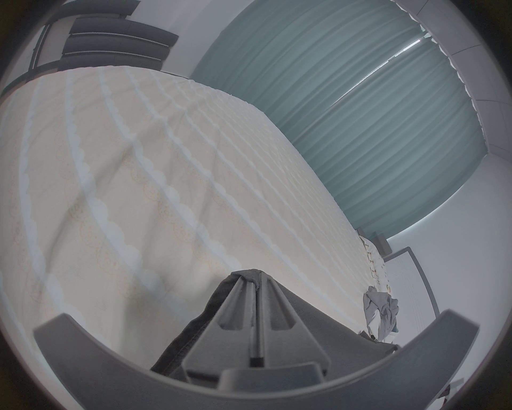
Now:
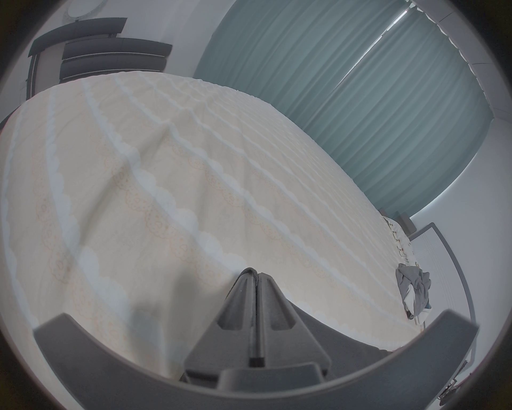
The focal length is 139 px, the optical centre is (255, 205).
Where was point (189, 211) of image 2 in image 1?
[135, 248]
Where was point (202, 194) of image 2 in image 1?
[151, 229]
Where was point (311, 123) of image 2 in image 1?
[301, 137]
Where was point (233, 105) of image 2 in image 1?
[219, 113]
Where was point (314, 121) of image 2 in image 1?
[305, 135]
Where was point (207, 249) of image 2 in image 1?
[149, 288]
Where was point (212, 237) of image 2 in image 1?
[155, 275]
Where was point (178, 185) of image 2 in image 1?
[129, 218]
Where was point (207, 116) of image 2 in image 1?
[182, 128]
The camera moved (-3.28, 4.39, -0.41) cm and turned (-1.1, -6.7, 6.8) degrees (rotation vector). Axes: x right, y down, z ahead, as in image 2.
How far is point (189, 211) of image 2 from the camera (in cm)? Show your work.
Match in image 1: (135, 248)
Lens distortion: too large to triangulate
Depth ≈ 11.5 cm
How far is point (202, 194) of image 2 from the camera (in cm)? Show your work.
Match in image 1: (151, 229)
Lens distortion: too large to triangulate
Depth ≈ 13.4 cm
